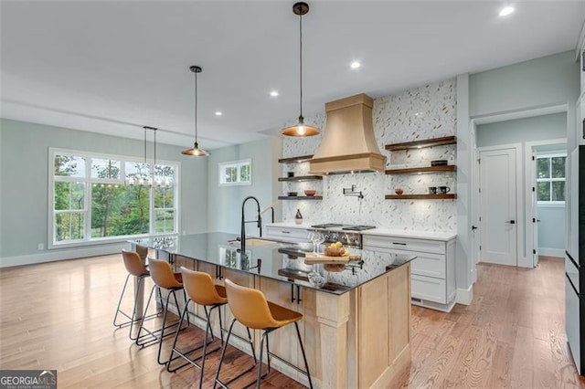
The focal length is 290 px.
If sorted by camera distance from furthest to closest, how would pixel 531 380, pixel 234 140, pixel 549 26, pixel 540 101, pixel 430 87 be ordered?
pixel 234 140 → pixel 430 87 → pixel 540 101 → pixel 549 26 → pixel 531 380

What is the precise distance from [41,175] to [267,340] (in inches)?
265

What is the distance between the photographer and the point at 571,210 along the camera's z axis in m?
2.51

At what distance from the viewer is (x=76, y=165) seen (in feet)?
22.1

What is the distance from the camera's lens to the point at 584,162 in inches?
88.6

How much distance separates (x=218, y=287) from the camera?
2564 mm

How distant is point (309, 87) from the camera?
413 centimetres

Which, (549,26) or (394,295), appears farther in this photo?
(549,26)

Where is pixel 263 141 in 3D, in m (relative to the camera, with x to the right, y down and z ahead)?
(-0.78, -1.44, 7.71)

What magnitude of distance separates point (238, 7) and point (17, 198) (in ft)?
21.2

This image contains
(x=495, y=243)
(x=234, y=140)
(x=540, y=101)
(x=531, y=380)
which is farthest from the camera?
(x=234, y=140)

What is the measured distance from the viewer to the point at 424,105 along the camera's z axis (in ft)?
13.6

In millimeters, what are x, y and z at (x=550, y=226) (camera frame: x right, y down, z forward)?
(5994, 753, 6648)

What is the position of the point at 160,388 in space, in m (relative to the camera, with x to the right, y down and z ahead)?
(-0.99, 1.45, 2.14)

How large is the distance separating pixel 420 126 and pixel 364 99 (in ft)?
3.02

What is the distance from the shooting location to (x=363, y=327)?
6.06 feet

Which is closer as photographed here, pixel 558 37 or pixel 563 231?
pixel 558 37

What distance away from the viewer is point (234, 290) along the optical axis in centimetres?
178

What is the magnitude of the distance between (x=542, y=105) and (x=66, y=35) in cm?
519

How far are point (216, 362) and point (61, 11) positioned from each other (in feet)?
10.9

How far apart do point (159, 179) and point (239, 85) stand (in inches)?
129

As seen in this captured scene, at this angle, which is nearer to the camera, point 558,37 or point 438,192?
point 558,37

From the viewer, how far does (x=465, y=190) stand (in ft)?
12.3
